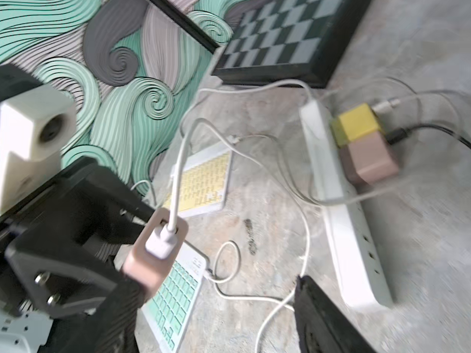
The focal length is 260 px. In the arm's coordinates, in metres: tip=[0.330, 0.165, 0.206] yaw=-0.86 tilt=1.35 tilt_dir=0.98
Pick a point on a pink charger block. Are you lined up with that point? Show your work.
Pink charger block: at (369, 163)
Where the gripper would land, going straight down: (423, 350)
Gap right in the image ≈ 0.030 m, ignoring height (the point only appears left of the landing spot because of the viewpoint)
Gap up in the image ≈ 0.136 m
Image right, in the arm's axes = (cos(yaw), sin(yaw)) = (cos(-0.86), sin(-0.86)) = (0.652, -0.758)
Image up, in the arm's axes = (-sin(yaw), cos(yaw)) = (0.758, 0.652)
Move = gap right × image right + gap up × image up = 0.030 × (0.652, -0.758) + 0.136 × (0.758, 0.652) = (0.123, 0.066) m
New position = tip + move = (0.330, 0.165) + (0.123, 0.066) = (0.453, 0.231) m
Length of the move = √(0.123² + 0.066²) = 0.140 m
Lined up (within 0.02 m)? 0.140 ≥ 0.02, so no
